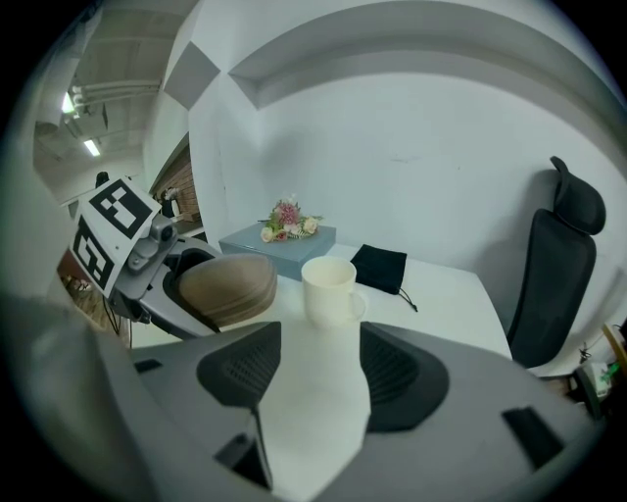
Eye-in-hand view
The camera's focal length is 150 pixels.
1. Find the distance between the surface at (366, 227) and the surface at (348, 294). (Unit: mm)
About 354 mm.
2. Please verify whether the lens is less than 790 mm from the surface at (325, 169). Answer yes or no.
Yes.
3. Could you work out the distance between the surface at (325, 169) and the surface at (416, 239) in mm?
About 396 mm.
4. Find the distance between the surface at (320, 126) and the camera. (Unit: mm)
About 437 mm.
5. Let me check the distance from the surface at (190, 168) to the surface at (256, 189). (Unit: mm)
About 1153 mm.
